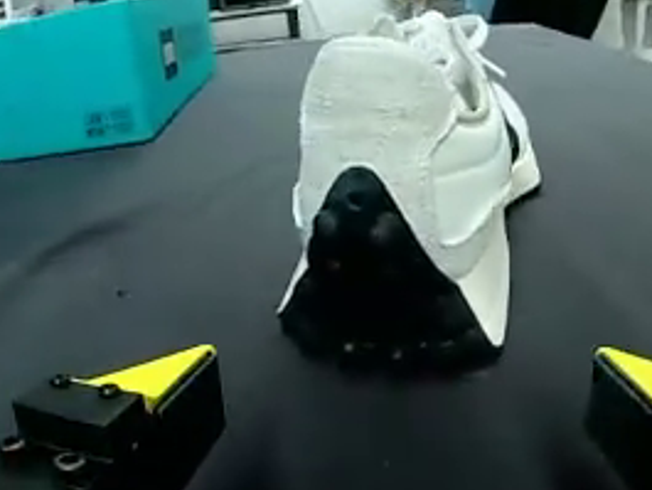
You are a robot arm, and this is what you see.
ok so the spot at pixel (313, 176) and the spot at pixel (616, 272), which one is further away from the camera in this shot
That's the spot at pixel (616, 272).

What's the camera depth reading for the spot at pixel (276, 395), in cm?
About 19.0 centimeters.

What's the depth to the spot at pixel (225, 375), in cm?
It's about 20.1 centimeters away.

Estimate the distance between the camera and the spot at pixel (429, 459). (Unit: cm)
About 15.5 centimeters from the camera.

